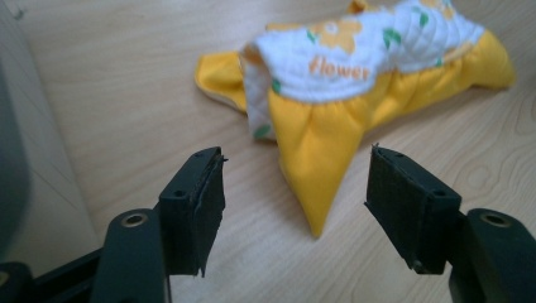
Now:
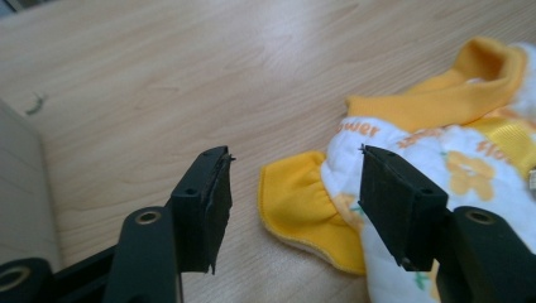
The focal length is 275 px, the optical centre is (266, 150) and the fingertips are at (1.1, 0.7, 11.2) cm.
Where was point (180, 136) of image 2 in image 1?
[144, 45]
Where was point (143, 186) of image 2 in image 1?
[116, 72]
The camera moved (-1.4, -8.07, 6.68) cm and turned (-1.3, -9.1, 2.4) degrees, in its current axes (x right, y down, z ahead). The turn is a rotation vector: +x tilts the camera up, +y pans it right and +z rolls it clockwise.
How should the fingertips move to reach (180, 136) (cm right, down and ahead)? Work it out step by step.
Same point in image 1: (144, 45)
Lens distortion: small
Without the rotation = (144, 45) rotated by (1.3, 9.1, -2.4) degrees = (188, 48)
Parallax in y = 48 − 136 = -88 px
Pixels from centre = 48 − 150 = -102 px
Depth = (focal length × move down − pixels from centre × move ahead) ÷ parallax = (275 × (-8.07) − (-102) × 6.68) ÷ (-88) = (-2219.25 − (-681.36)) ÷ (-88) = -1537.89 ÷ (-88) = 17.5 cm
Right of the camera = (x − centre x) × depth ÷ focal length = (180 − 266) × 17.5 ÷ 275 = -5.5 cm
Down from the camera = (y − centre y) × depth ÷ focal length = (136 − 150) × 17.5 ÷ 275 = -0.9 cm
From the fingertips = (right, down, depth) − fingertips = (-5.5, -0.9, 17.5) − (1.1, 0.7, 11.2) = (-6.6, -1.6, 6.3) cm
Between the fingers? no
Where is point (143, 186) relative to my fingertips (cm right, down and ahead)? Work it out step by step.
Same point in image 1: (116, 72)
Lens distortion: small
Without the rotation = (116, 72) rotated by (1.3, 9.1, -2.4) degrees = (165, 76)
Parallax in y = 76 − 186 = -110 px
Pixels from centre = 76 − 150 = -74 px
Depth = (focal length × move down − pixels from centre × move ahead) ÷ parallax = (275 × (-8.07) − (-74) × 6.68) ÷ (-110) = (-2219.25 − (-494.32)) ÷ (-110) = -1724.93 ÷ (-110) = 15.7 cm
Right of the camera = (x − centre x) × depth ÷ focal length = (143 − 266) × 15.7 ÷ 275 = -7.0 cm
Down from the camera = (y − centre y) × depth ÷ focal length = (186 − 150) × 15.7 ÷ 275 = 2.1 cm
From the fingertips = (right, down, depth) − fingertips = (-7.0, 2.1, 15.7) − (1.1, 0.7, 11.2) = (-8.1, 1.4, 4.5) cm
Between the fingers? no
